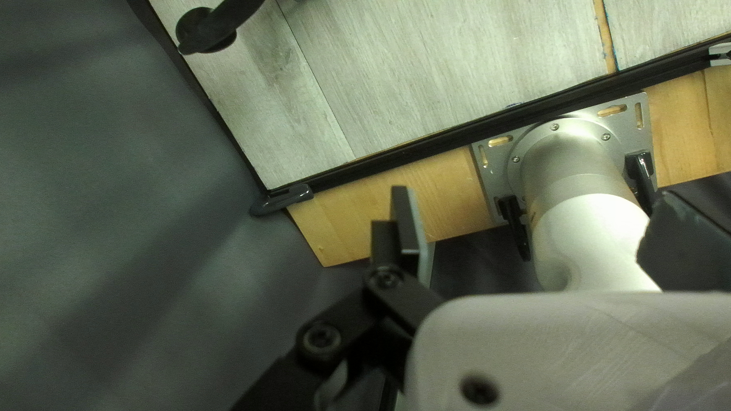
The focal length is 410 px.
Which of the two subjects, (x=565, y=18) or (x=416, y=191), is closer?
(x=565, y=18)

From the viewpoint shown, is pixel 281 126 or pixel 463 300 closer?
pixel 463 300

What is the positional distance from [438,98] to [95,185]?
394 mm

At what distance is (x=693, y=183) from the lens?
483 mm

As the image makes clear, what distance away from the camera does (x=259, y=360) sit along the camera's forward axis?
0.524 meters

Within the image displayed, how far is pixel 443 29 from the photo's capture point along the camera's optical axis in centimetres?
45.2

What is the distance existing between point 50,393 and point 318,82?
0.415 meters

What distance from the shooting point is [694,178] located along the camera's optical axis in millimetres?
479

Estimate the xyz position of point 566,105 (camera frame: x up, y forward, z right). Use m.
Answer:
(0.112, 0.459, 0.228)

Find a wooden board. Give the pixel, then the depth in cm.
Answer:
(380, 209), 60.1 cm

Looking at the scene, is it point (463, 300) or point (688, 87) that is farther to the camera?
point (688, 87)

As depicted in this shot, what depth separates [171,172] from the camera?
51.5 cm

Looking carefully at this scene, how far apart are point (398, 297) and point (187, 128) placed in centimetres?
53.3

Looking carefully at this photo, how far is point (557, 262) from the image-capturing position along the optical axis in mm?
314

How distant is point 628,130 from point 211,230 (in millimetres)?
514

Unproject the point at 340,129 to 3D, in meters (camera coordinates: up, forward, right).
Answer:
(0.102, 0.546, -0.029)

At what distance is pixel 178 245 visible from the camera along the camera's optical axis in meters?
0.492

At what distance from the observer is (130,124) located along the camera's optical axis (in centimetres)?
48.9
